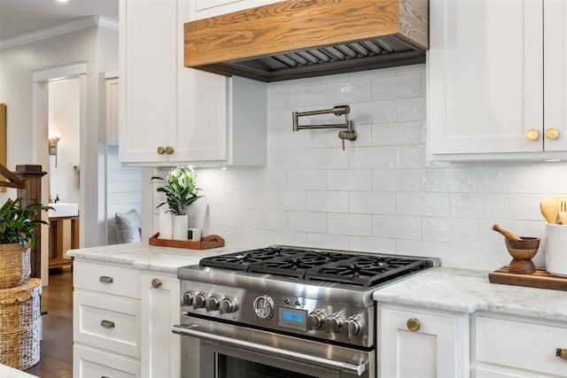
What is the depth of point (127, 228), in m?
5.473
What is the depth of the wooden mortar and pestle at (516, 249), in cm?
204.1
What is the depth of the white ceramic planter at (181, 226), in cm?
312.5
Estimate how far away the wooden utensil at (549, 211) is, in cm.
205.5
